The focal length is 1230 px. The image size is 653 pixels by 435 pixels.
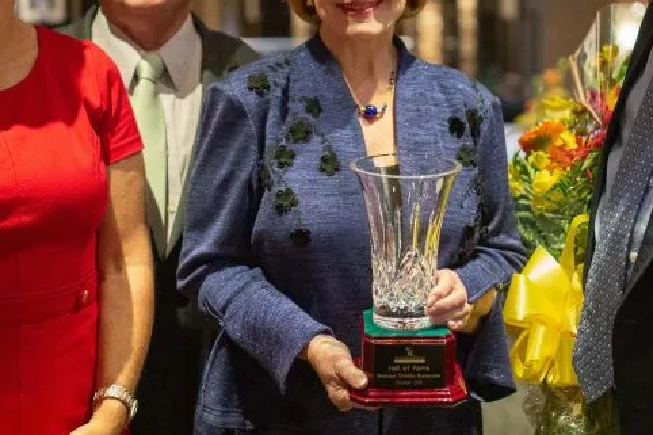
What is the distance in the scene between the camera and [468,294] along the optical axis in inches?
67.5

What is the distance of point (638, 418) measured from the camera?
159cm

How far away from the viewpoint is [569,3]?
49.3 ft

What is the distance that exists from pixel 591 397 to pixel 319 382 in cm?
38

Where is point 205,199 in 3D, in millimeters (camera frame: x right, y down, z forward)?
(-173, -26, 1769)

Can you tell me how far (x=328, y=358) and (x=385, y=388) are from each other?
0.29 ft

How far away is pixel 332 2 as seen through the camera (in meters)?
1.77

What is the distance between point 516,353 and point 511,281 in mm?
108

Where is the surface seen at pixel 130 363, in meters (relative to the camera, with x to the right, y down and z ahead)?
(-0.29, 0.22, 1.84)

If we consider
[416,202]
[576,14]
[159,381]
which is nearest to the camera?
[416,202]

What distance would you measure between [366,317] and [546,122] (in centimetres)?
76

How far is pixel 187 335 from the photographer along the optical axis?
218 cm

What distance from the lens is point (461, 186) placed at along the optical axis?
1783mm

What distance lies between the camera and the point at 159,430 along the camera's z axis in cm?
221

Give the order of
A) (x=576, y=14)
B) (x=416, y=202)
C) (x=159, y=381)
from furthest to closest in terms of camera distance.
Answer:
(x=576, y=14)
(x=159, y=381)
(x=416, y=202)

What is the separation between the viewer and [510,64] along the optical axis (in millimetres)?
17292

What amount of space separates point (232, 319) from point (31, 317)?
279 mm

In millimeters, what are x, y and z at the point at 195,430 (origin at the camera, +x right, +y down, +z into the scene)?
(-196, 319, 1869)

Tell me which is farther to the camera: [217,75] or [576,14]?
[576,14]

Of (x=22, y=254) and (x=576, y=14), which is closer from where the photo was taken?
(x=22, y=254)

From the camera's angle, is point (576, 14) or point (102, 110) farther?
point (576, 14)

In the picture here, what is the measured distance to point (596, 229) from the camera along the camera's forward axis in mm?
1728

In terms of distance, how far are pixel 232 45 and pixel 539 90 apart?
7.36ft
